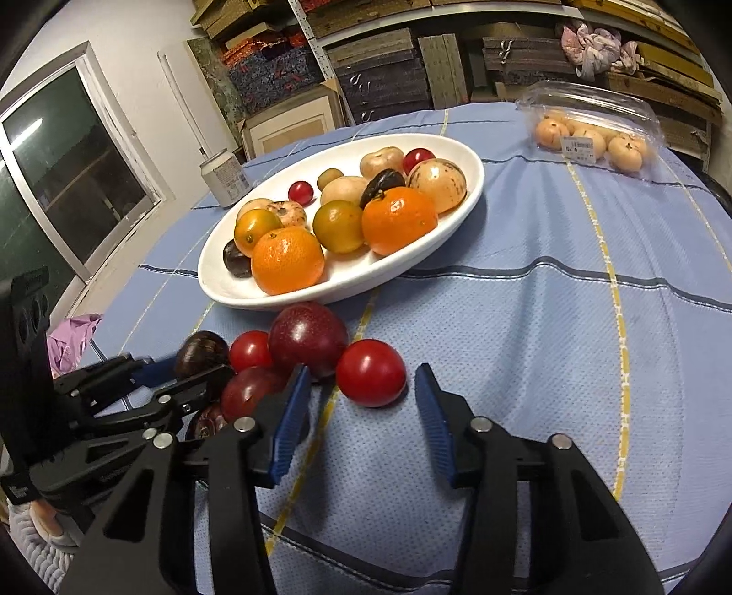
**How far apart, point to point, are the dark fruit at pixel x=306, y=333 and the white dish at pixel x=222, y=283?**
It comes to 0.122 m.

**Tell me the distance from the camera to the dark fruit at pixel x=306, y=333.**
It's 0.126 m away.

**Any idea how wide the red tomato at pixel x=369, y=370 is?**
Around 0.031 m across.

**Which one is farther, camera-wise: the red tomato at pixel x=369, y=370 or the white dish at pixel x=222, y=283?**
That would be the white dish.

